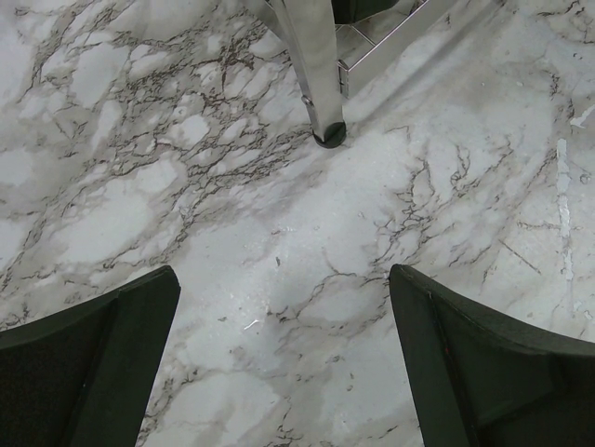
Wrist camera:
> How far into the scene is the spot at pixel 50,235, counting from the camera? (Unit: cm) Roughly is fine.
Depth: 28 centimetres.
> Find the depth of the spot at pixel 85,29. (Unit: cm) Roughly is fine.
The depth is 29 centimetres.
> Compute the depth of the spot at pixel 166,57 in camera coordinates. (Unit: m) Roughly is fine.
Maybe 0.28 metres.
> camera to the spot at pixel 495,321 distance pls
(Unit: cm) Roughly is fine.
It's roughly 9 centimetres from the lens.
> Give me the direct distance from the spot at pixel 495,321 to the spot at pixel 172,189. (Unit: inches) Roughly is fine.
The distance is about 9 inches.
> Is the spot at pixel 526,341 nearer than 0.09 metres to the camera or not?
yes
